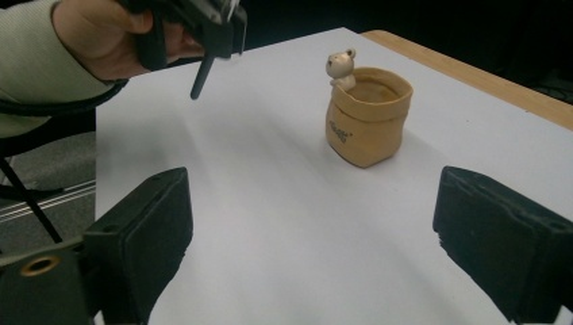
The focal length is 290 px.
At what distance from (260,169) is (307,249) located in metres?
0.107

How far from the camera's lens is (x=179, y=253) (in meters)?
0.081

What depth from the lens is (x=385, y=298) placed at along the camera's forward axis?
210 mm

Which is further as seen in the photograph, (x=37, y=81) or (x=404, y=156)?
(x=404, y=156)

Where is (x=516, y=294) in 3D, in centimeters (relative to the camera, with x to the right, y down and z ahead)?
(5.3, 3.0, 6.7)

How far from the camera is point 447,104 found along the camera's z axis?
1.280 feet

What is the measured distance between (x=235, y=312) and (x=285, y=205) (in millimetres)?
103

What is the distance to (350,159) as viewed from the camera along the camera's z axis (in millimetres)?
307

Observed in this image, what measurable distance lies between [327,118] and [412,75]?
0.225 meters

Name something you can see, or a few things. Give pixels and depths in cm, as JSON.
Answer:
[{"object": "cup", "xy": [368, 121], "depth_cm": 27.2}]

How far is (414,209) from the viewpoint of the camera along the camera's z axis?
267mm

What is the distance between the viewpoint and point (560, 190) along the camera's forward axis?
0.273 metres

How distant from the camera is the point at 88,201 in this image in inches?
46.88

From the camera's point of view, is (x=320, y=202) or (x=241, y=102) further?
(x=241, y=102)

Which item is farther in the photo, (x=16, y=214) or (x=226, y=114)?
(x=16, y=214)

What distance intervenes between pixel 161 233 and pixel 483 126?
390 millimetres

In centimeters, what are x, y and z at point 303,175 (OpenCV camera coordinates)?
(1.8, 1.4, 30.6)

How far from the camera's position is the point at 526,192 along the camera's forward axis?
274mm
